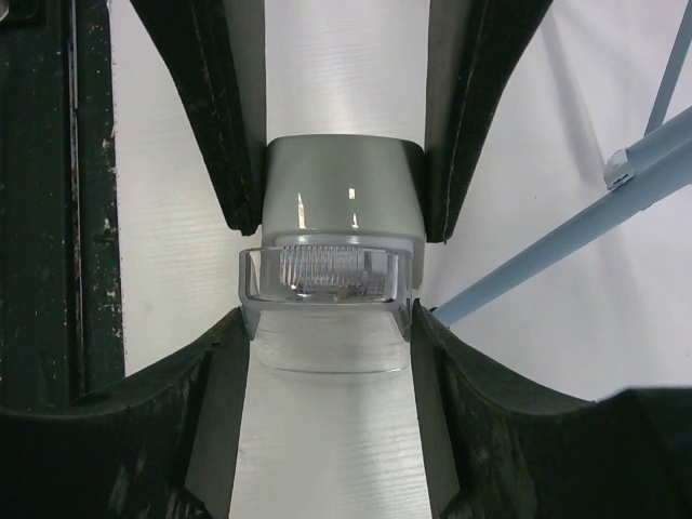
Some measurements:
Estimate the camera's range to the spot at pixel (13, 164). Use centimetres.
30.1 cm
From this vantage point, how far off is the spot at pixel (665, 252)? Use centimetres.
30.6 cm
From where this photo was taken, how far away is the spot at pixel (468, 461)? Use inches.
3.0 in
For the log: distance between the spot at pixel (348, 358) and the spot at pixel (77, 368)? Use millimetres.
247 mm
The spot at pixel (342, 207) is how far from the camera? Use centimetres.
9.2 cm
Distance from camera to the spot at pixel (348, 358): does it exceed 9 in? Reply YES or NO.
NO
